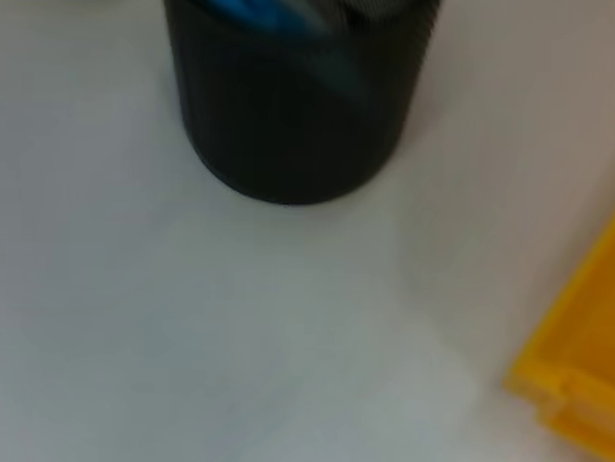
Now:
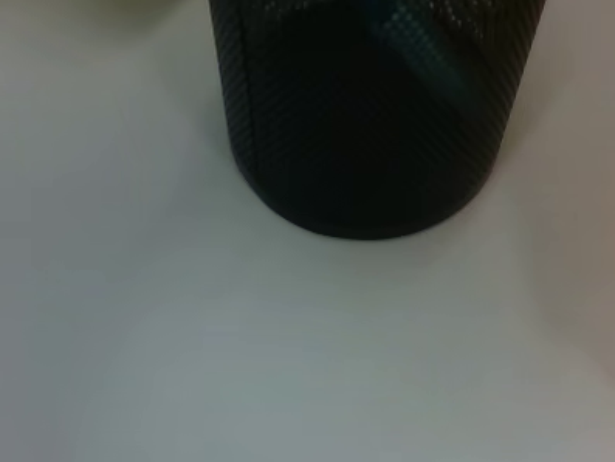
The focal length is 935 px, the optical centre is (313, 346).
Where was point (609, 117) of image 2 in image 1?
[492, 127]
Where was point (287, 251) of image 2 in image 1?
[212, 204]
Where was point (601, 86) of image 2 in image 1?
[492, 99]
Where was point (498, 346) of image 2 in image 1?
[363, 305]
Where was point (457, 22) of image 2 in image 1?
[338, 71]
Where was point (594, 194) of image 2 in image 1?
[465, 192]
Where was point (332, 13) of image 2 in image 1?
[241, 53]
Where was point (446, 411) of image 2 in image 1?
[313, 350]
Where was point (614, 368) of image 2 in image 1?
[448, 335]
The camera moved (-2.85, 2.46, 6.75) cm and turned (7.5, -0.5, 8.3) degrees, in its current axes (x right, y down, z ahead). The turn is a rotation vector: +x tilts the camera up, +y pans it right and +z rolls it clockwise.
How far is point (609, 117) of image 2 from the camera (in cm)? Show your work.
In image 1: (492, 127)
Lens distortion: small
With the camera's turn undone = (492, 127) rotated by (-7.5, 0.5, -8.3) degrees = (472, 229)
Shift in x = 472 − 609 = -137 px
Pixels from centre = 472 − 313 = 159 px
Depth = (focal length × move right − pixels from centre × move ahead) ÷ shift = (935 × (-2.85) − 159 × 6.75) ÷ (-137) = (-2664.75 − 1073.25) ÷ (-137) = -3738 ÷ (-137) = 27.3 cm
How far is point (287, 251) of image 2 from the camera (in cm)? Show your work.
In image 1: (212, 204)
Lens distortion: small
With the camera's turn undone = (212, 204) rotated by (-7.5, 0.5, -8.3) degrees = (211, 342)
Shift in y = 342 − 251 = 91 px
Pixels from centre = 342 − 346 = -4 px
Depth = (focal length × move down − pixels from centre × move ahead) ÷ shift = (935 × 2.46 − (-4) × 6.75) ÷ 91 = (2300.1 − (-27)) ÷ 91 = 2327.1 ÷ 91 = 25.6 cm
